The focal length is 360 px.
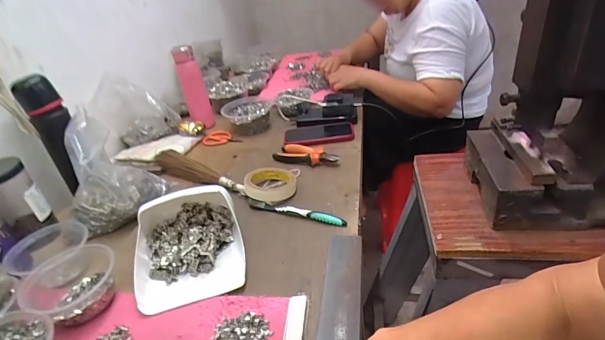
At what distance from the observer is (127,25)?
1.009 m

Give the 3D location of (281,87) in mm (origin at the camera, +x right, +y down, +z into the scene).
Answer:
(-73, -281, 1211)

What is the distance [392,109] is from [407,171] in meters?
0.386

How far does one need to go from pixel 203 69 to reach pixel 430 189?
885mm

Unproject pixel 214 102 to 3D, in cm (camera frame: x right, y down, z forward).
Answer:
(-26.5, -20.3, 106.7)

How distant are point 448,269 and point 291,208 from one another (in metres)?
0.273

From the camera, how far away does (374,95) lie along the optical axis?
3.401 ft

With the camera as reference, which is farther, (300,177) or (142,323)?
(300,177)

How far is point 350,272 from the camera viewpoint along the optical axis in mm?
482

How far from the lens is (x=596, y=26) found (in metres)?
0.429

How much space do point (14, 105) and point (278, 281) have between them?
562 mm

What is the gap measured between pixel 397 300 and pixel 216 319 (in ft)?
2.558

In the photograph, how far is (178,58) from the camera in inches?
35.64

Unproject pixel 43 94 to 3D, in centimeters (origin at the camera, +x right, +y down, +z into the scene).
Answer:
(-47.7, -14.0, 65.4)

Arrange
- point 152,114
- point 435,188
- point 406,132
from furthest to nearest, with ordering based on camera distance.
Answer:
point 406,132
point 152,114
point 435,188

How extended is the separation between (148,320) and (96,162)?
0.995ft

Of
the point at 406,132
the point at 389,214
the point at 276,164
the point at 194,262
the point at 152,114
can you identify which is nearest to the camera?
the point at 194,262

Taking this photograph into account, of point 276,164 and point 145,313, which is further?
point 276,164

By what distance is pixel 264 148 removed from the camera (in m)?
0.849

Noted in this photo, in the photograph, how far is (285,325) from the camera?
16.75 inches

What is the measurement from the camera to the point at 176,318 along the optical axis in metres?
0.460

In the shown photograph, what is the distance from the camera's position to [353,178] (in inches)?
27.14

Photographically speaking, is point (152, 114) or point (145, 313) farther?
point (152, 114)
